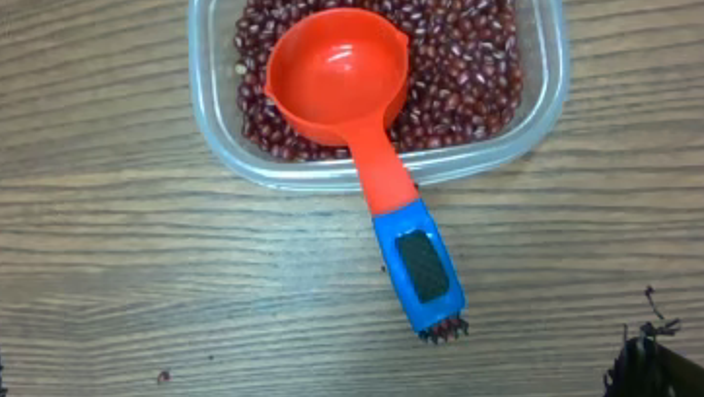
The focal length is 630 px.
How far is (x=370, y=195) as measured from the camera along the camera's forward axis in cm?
25.1

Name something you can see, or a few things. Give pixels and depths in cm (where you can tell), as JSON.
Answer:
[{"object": "red scoop", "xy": [343, 82], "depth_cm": 29.9}, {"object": "clear plastic tub", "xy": [545, 4]}]

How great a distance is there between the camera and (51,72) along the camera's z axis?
1.148ft

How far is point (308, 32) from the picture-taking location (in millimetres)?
293

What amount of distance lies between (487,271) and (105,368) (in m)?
0.21

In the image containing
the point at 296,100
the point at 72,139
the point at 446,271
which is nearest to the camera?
the point at 446,271

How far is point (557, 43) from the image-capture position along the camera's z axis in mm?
258

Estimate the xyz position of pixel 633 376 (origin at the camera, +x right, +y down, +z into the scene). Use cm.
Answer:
(4.0, 2.5, 9.6)

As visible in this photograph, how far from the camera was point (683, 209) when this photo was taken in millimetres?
322

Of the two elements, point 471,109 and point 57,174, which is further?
point 57,174

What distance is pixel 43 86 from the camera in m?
0.35

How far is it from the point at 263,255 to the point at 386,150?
113 mm

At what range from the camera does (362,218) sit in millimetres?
334

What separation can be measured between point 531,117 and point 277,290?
15.8cm

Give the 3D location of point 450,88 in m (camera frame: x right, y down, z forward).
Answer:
(0.046, -0.053, 0.302)

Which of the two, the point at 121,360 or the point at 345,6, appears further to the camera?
the point at 121,360

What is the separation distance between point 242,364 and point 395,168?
15.1cm

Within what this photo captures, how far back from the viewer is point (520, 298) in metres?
0.33
